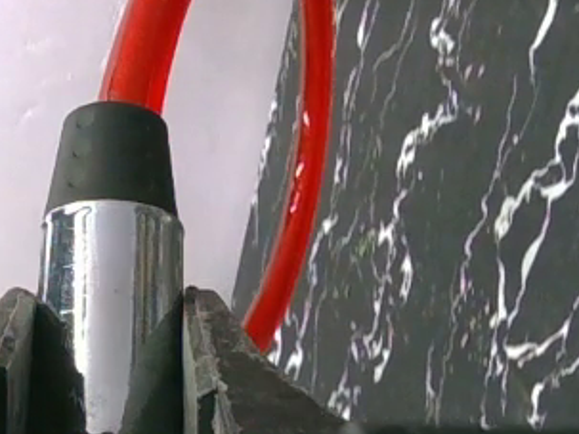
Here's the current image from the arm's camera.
Is point (574,60) located more distant from the camera compared to point (62,111)? Answer yes or no.
=> No
When you look at this picture and think about how far things are from the camera, which would you say is nearer, point (539,140) or point (62,318)? Reply in plain English.
=> Should be point (62,318).
Tell me how far it is between point (62,318) and point (62,111). Answer in centimetres. Reply in plain English.
=> roughly 62.9 centimeters
How far does point (536,324) lie from the point of view of this shot? Answer in centimetres. Reply in plain English.
=> Estimated at 39.0 centimeters.
I'm wondering how far point (536,324) is from point (539,140). Answer in centimetres. Reply in plain English.
=> ~8.5 centimeters
Estimate the camera's range to point (102,58). Answer in centimetres. Reply in plain English.
=> 72.4 centimeters.
Tell me how far it is between point (107,119) and point (574,60). Answer in centimetres. Reply in plain English.
=> 30.0 centimeters or so.
